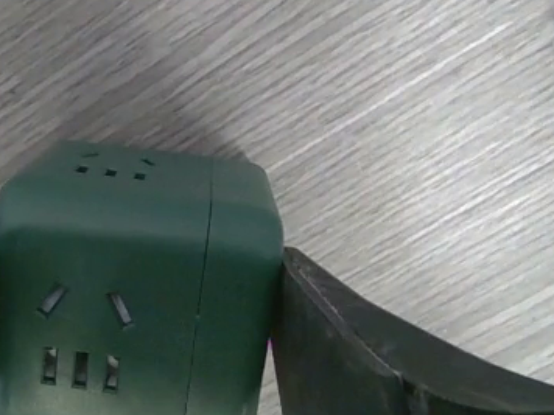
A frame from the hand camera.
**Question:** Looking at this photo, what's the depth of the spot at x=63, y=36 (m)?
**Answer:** 0.169 m

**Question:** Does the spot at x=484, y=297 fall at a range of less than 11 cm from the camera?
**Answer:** no

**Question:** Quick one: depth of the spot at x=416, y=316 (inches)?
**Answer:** 8.1 in

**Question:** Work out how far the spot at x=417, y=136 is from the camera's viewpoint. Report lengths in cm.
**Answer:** 19.0 cm

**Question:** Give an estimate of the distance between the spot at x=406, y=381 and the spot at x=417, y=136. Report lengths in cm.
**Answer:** 12.0 cm

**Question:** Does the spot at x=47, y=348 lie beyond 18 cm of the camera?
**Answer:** no

